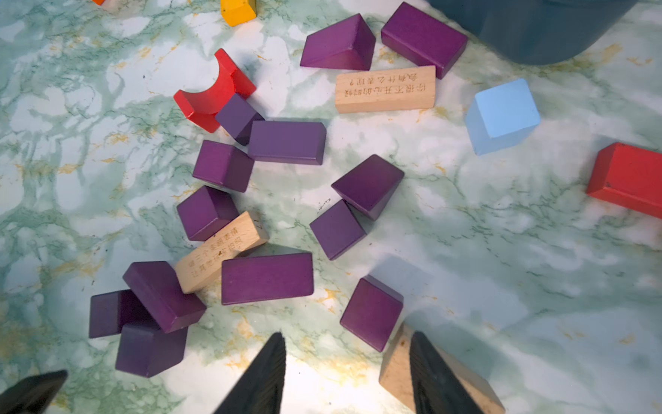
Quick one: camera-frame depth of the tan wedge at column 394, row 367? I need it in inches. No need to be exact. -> 6
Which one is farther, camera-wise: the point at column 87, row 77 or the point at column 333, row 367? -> point at column 87, row 77
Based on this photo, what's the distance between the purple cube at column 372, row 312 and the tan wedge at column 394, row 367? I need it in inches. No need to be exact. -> 1
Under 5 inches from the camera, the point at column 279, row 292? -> No
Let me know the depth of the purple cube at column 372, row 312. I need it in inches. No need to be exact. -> 6
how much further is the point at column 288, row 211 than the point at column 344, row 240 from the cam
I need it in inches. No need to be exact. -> 1
